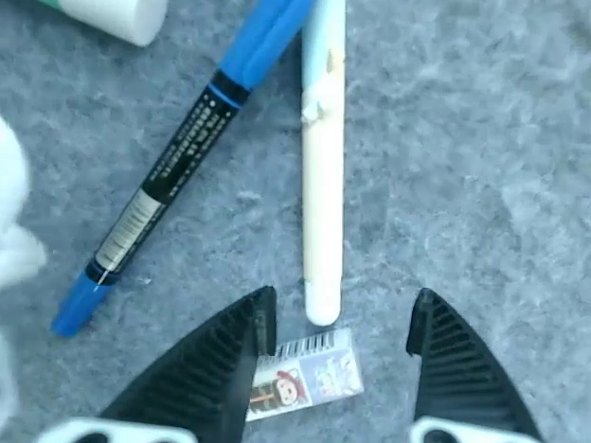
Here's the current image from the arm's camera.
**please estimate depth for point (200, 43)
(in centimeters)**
Estimated at 12.9 centimeters.

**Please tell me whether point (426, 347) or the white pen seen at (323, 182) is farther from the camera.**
The white pen seen at (323, 182) lies farther out.

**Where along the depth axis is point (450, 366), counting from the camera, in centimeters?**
It's 9.3 centimeters away.

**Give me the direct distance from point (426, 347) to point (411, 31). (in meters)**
I get 0.089 meters.

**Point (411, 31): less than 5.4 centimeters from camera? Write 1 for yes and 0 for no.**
0

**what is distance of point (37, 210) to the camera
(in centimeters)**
It's about 14.3 centimeters away.

